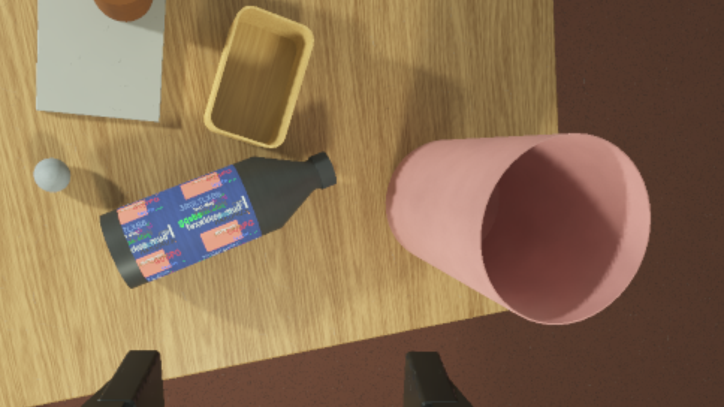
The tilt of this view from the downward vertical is 19 deg.
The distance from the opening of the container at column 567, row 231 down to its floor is 18.7 centimeters.
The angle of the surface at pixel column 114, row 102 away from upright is 90 deg.
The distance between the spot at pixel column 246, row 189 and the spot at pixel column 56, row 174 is 15.0 centimeters.
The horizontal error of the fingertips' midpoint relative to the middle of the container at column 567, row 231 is 22.7 centimeters.
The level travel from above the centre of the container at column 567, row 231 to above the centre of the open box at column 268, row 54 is 21.1 centimeters.
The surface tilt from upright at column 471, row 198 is 2 deg.
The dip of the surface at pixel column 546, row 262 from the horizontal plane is 88 deg.
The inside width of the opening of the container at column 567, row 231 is 12.6 centimeters.
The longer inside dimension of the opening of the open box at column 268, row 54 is 9.4 centimeters.
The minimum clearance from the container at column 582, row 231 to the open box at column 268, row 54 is 11.6 centimeters.
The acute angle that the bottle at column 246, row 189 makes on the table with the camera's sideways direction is 20 deg.
